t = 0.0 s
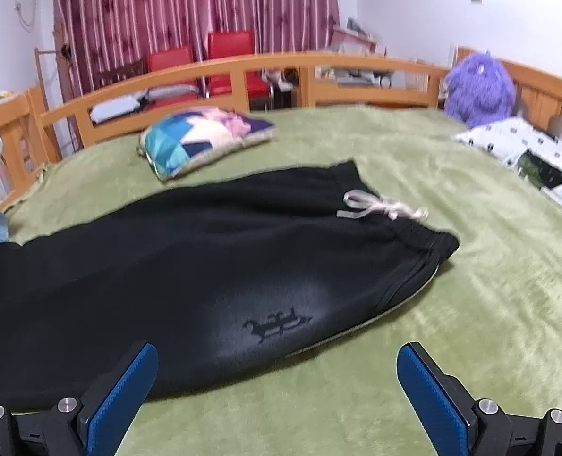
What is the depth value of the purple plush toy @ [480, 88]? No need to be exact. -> approximately 92 centimeters
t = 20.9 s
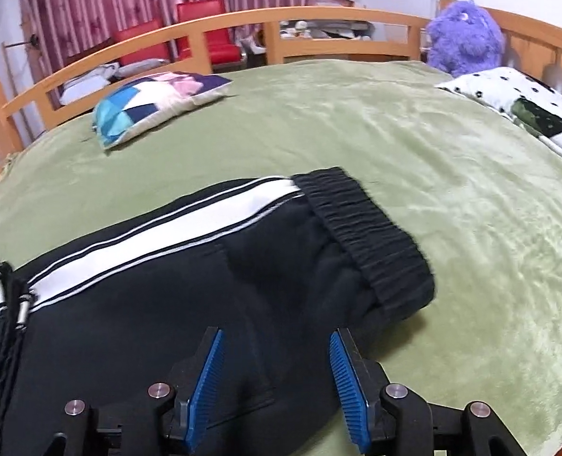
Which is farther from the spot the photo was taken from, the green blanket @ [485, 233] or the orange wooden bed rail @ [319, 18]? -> the orange wooden bed rail
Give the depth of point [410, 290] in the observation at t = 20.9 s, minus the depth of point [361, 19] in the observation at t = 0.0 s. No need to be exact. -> -187 centimeters
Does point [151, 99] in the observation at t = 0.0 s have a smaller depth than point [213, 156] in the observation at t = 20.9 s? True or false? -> false
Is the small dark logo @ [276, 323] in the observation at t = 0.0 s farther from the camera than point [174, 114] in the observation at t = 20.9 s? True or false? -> false
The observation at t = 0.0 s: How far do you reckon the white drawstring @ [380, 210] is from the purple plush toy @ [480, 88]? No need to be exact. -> approximately 101 centimeters
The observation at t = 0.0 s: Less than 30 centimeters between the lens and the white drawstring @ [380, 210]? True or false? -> false
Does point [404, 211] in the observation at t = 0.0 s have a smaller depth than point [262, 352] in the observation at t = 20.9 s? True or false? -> false
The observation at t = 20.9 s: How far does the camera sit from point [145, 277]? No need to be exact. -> approximately 23 centimeters
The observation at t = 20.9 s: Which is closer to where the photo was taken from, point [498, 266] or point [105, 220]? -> point [498, 266]
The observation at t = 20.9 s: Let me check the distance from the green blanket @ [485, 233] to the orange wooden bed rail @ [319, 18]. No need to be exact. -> approximately 104 centimeters
